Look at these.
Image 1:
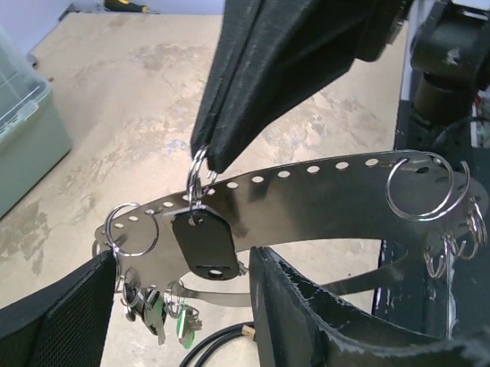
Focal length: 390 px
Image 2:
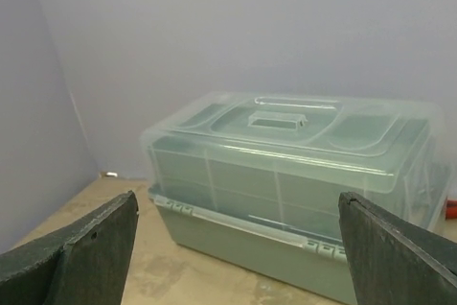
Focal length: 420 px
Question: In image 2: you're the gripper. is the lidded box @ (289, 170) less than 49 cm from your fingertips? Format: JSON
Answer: {"answer": true}

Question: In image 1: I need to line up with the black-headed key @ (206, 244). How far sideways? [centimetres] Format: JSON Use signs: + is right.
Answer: {"right_cm": 0.7}

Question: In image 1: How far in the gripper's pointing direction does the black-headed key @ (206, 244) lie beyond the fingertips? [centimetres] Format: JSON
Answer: {"answer_cm": 0.5}

